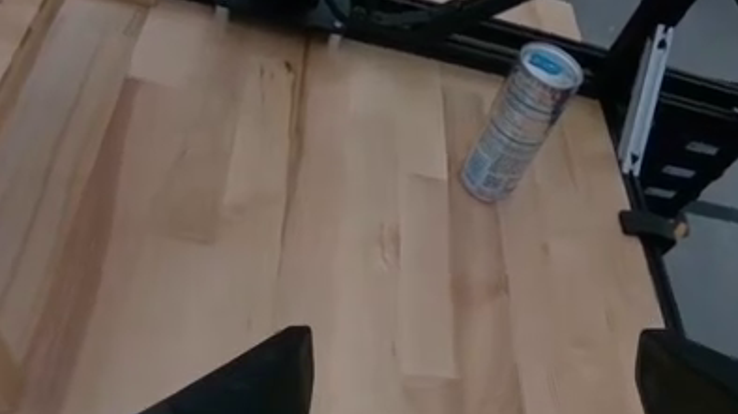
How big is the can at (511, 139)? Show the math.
Physical size ≈ 14.2 cm
Edges: (479, 199), (560, 49)
Size in pixels = √((560 - 479)² + (199 - 49)²) = 170 px
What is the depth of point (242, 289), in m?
0.423
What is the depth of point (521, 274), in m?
0.513
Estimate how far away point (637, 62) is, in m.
0.648
